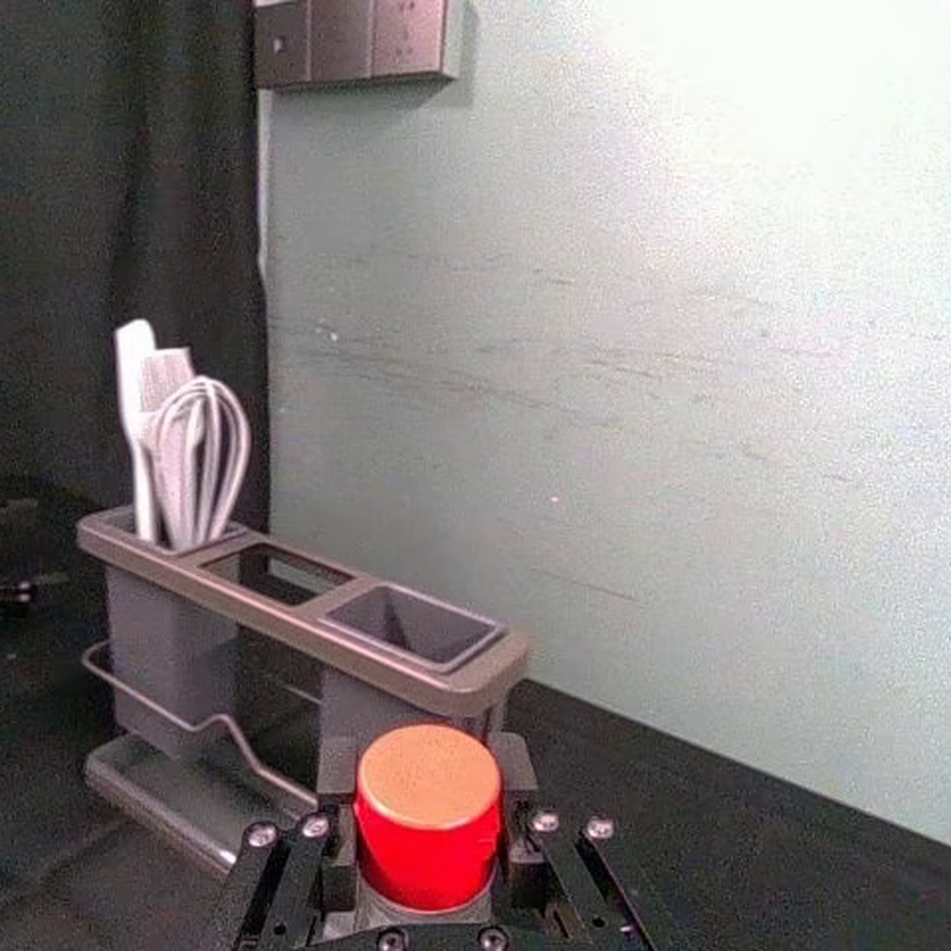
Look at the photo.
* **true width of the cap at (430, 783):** 2.5 centimeters
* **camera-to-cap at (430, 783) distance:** 13.9 centimeters
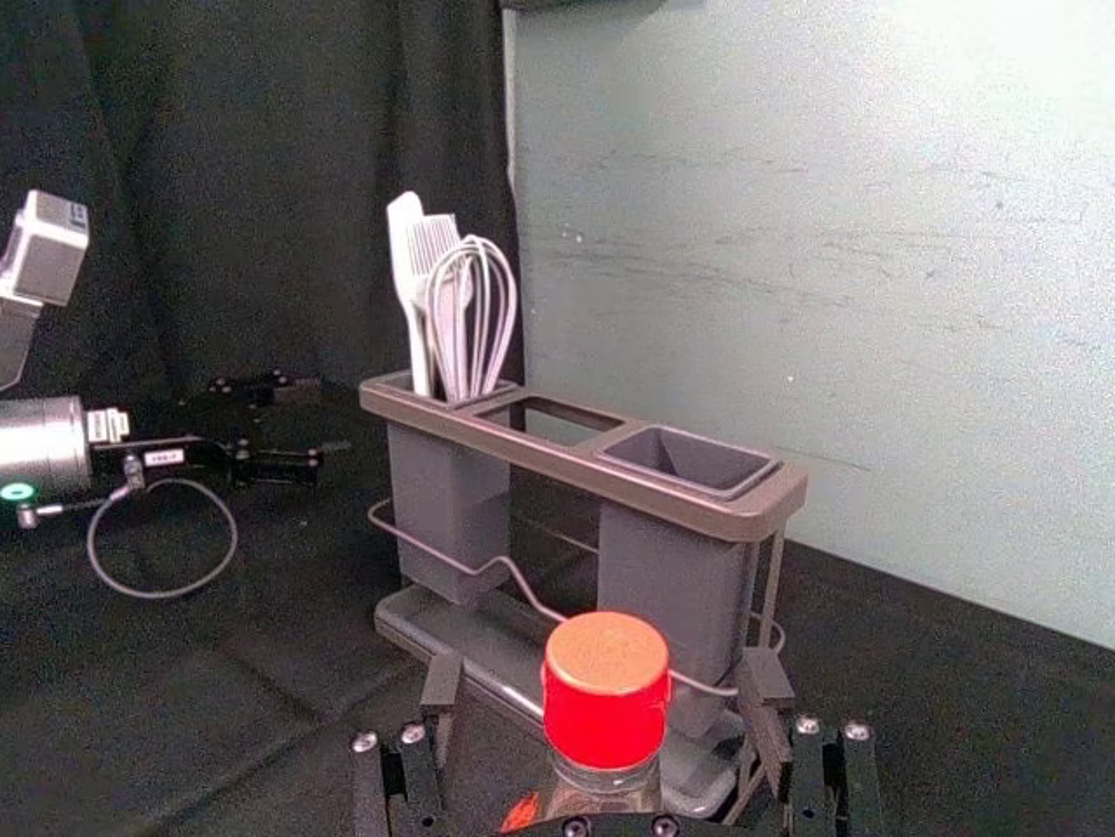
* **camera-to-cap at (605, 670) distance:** 15.0 centimeters
